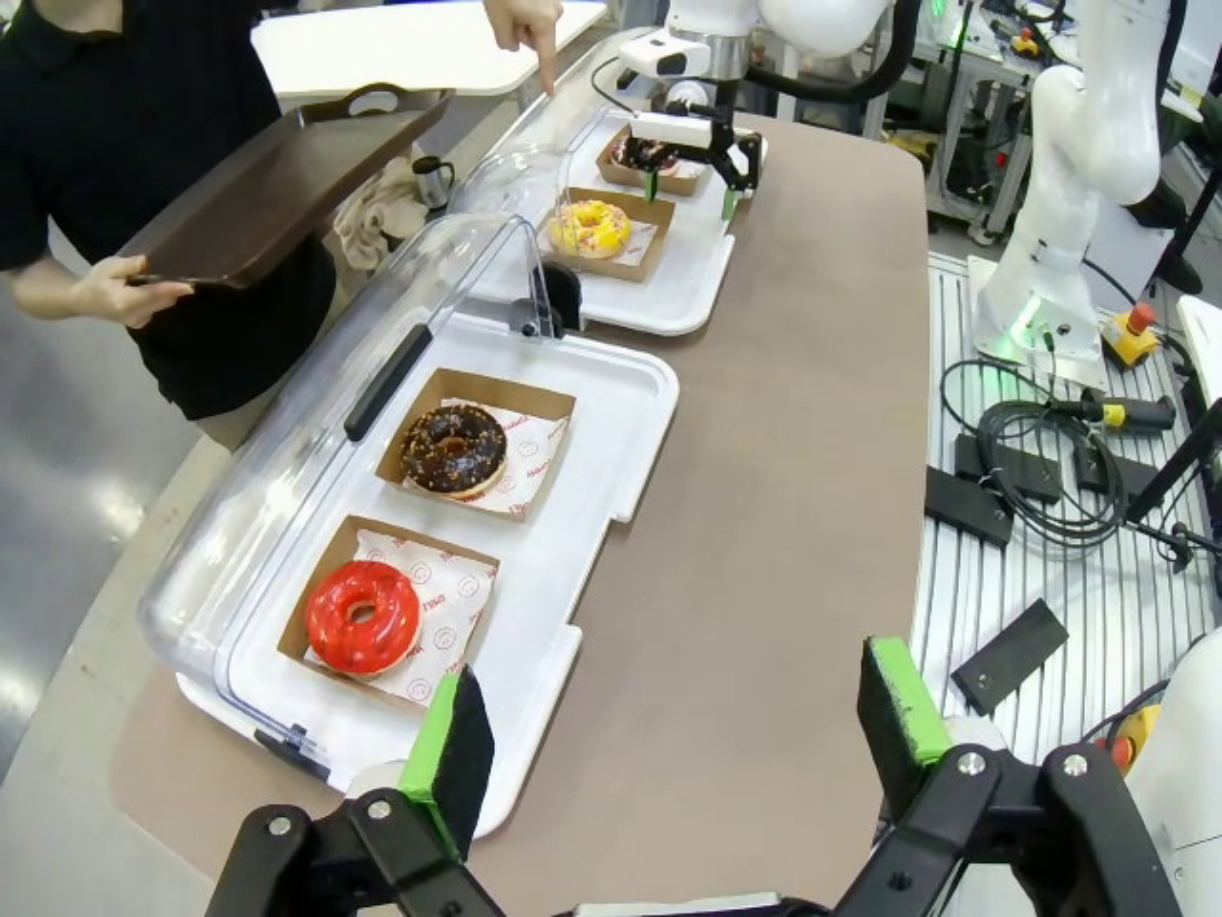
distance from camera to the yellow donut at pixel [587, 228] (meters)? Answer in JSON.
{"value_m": 0.766}
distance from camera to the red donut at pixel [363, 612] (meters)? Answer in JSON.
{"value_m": 0.512}
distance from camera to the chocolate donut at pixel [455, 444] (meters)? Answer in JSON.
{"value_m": 0.598}
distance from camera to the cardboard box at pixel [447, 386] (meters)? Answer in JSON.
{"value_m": 0.640}
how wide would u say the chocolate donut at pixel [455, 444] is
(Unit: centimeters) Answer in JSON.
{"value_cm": 9.1}
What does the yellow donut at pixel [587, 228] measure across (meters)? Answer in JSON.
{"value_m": 0.091}
